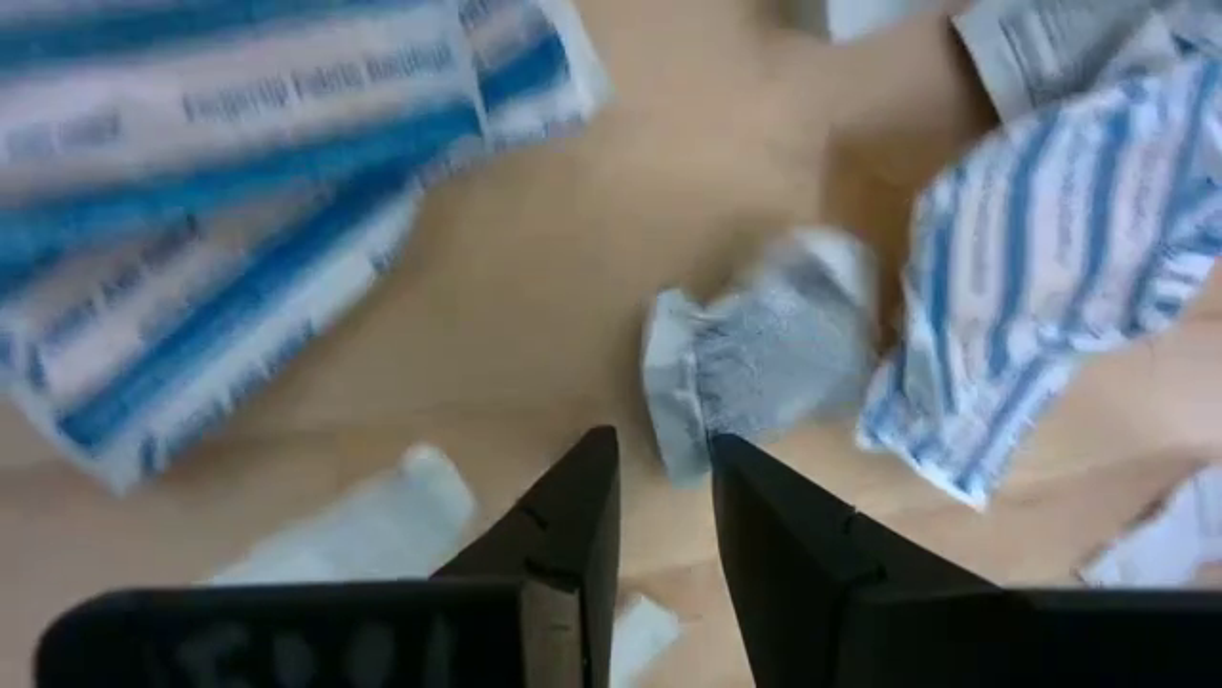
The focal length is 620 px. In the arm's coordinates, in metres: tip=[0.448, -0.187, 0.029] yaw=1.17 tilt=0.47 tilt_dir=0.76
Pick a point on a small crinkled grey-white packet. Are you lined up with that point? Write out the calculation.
Small crinkled grey-white packet: pixel (764, 354)
Going straight down, the gripper lands at: (668, 451)
Gap right in the picture: about 0.017 m
Gap up in the picture: about 0.016 m
Picture right, in the arm's axes = (cos(yaw), sin(yaw)) = (cos(1.17), sin(1.17)) = (0.390, 0.921)
Picture up, in the arm's axes = (-sin(yaw), cos(yaw)) = (-0.921, 0.390)
Move = gap right * picture right + gap up * picture up = 0.017 * (0.390, 0.921) + 0.016 * (-0.921, 0.390) = (-0.008, 0.022) m
New position = tip + move = (0.448, -0.187) + (-0.008, 0.022) = (0.440, -0.165) m
Distance to move = sqrt((-0.008)^2 + 0.022^2) = 0.023 m
Lined up (within 0.02 m)? 0.023 >= 0.02, so no
